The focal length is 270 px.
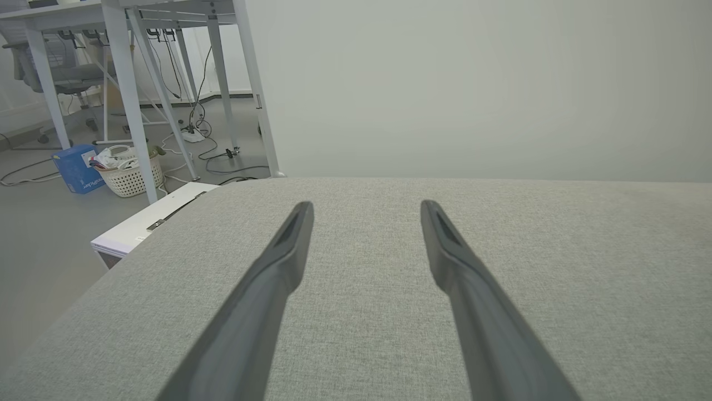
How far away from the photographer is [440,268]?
0.084 meters

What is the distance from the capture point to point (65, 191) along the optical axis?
4.544 feet

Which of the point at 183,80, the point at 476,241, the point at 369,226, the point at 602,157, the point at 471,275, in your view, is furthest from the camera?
the point at 183,80

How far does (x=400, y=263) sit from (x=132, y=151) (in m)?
1.524

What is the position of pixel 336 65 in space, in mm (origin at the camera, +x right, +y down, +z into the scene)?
(-44, -277, 600)

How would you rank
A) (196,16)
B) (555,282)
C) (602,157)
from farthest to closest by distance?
1. (196,16)
2. (602,157)
3. (555,282)

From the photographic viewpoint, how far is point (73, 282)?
813mm

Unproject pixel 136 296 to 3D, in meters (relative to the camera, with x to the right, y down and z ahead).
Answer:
(-0.228, 0.110, 0.271)

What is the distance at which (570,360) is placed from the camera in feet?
0.625

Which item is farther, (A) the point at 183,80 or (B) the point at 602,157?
(A) the point at 183,80

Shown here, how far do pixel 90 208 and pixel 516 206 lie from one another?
1.663 metres

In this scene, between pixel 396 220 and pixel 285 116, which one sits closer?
pixel 396 220

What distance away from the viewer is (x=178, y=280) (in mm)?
285

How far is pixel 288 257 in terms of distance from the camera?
0.077m

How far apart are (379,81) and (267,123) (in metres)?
0.310

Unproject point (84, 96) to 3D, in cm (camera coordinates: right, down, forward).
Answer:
(-217.2, -74.8, 205.3)

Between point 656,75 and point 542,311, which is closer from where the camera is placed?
point 542,311

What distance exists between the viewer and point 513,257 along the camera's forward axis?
27.7cm

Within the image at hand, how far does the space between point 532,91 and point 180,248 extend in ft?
2.244

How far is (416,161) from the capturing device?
679 mm

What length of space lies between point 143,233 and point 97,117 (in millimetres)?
2282

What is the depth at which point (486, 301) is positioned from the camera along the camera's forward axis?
0.066 m

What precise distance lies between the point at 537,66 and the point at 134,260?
2.459 feet
